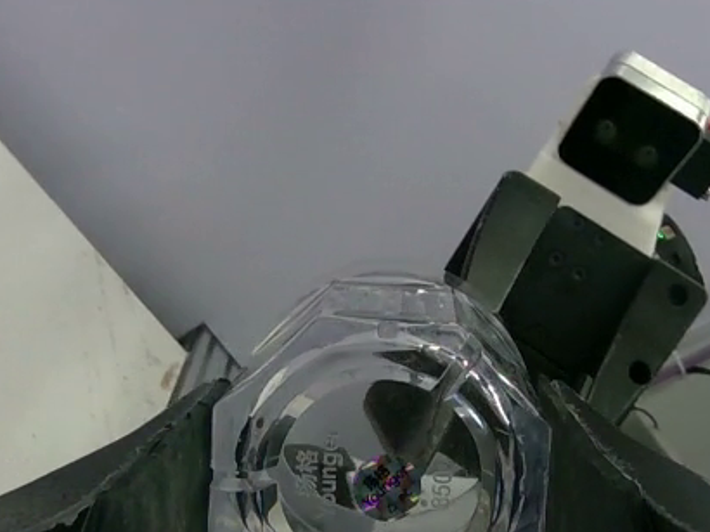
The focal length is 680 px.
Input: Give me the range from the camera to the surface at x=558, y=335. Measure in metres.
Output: It's roughly 0.242 meters from the lens.
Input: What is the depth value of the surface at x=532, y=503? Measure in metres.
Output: About 0.122 meters from the camera.
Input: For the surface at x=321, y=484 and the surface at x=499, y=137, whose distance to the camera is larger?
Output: That would be the surface at x=499, y=137.
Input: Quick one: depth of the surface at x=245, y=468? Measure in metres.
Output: Approximately 0.128 meters.
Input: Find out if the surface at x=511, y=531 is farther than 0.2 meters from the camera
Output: no
